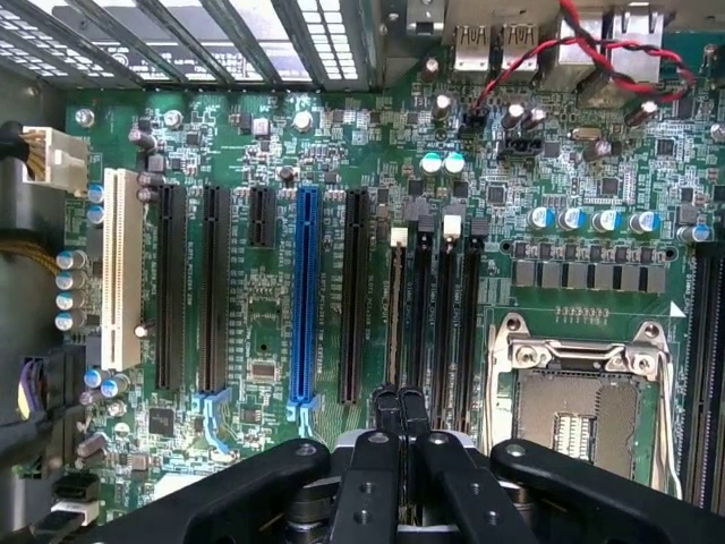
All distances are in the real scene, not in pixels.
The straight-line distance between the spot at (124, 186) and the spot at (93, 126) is 0.041 meters.
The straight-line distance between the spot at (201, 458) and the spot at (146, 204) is 0.118 meters.
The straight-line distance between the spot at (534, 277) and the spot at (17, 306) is 0.218 meters.
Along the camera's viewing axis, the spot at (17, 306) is 0.188 meters out.
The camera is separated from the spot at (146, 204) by 0.198 meters.
